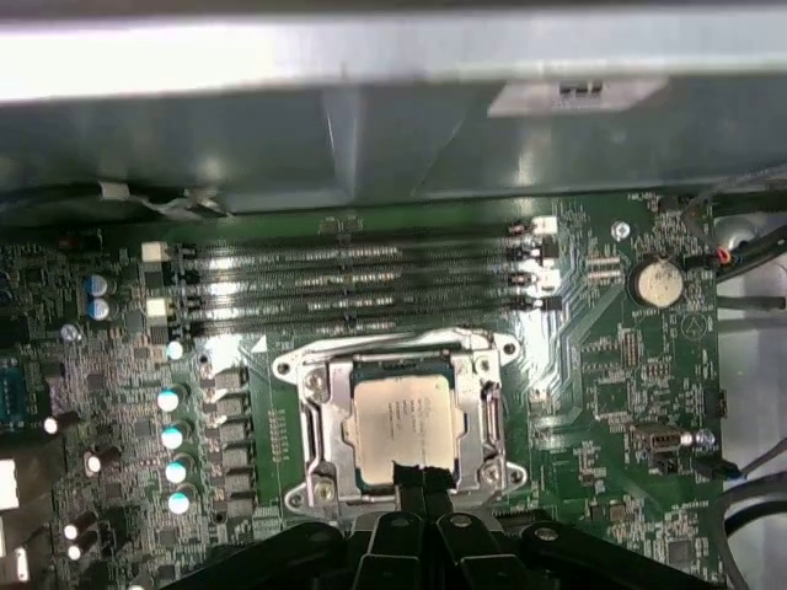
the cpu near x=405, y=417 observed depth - 0.200 m.
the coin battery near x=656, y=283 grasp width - 0.025 m.
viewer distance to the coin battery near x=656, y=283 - 0.208 m.
